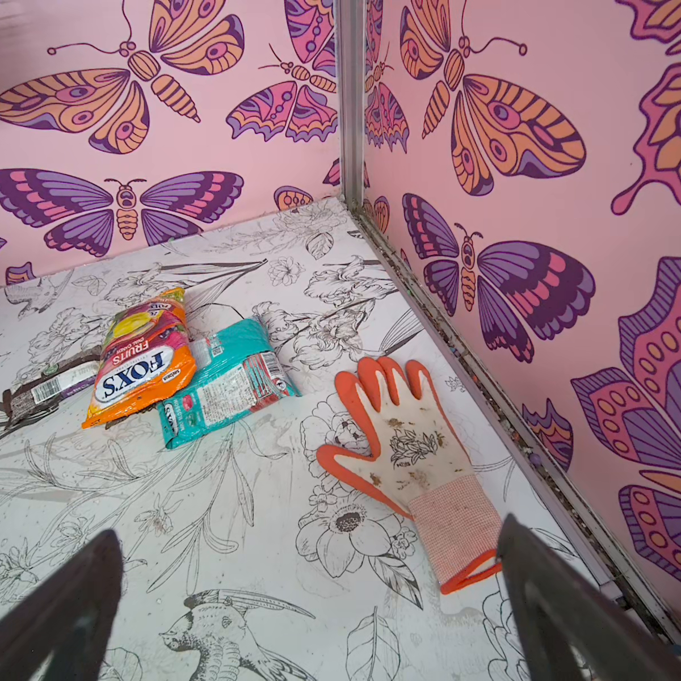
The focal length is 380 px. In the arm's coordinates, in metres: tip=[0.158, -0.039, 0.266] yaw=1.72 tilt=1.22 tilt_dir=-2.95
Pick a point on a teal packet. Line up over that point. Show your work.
Teal packet: pixel (242, 381)
Where the gripper would land: (354, 661)
Gap right in the picture ≈ -0.102 m
Gap up in the picture ≈ 0.229 m
Picture right, in the arm's axes = (cos(yaw), sin(yaw)) = (cos(1.72), sin(1.72)) = (-0.149, 0.989)
Picture up, in the arm's axes = (-sin(yaw), cos(yaw)) = (-0.989, -0.149)
Move = gap right × picture right + gap up × picture up = -0.102 × (-0.149, 0.989) + 0.229 × (-0.989, -0.149) = (-0.211, -0.135) m
Target = tip + move = (0.158, -0.039) + (-0.211, -0.135) = (-0.053, -0.174) m
Distance to move = √((-0.211)² + (-0.135)²) = 0.250 m
Lined up already (within 0.02 m)? 0.250 ≥ 0.02, so no
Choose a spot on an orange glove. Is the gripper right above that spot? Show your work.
Orange glove: pixel (416, 474)
Where the gripper would land: (354, 661)
Gap right in the picture ≈ 0.069 m
Gap up in the picture ≈ 0.125 m
Picture right, in the arm's axes = (cos(yaw), sin(yaw)) = (cos(1.72), sin(1.72)) = (-0.149, 0.989)
Picture up, in the arm's axes = (-sin(yaw), cos(yaw)) = (-0.989, -0.149)
Move = gap right × picture right + gap up × picture up = 0.069 × (-0.149, 0.989) + 0.125 × (-0.989, -0.149) = (-0.134, 0.050) m
Target = tip + move = (0.158, -0.039) + (-0.134, 0.050) = (0.024, 0.011) m
Distance to move = √((-0.134)² + 0.050²) = 0.143 m
Lined up (within 0.02 m)? 0.143 ≥ 0.02, so no
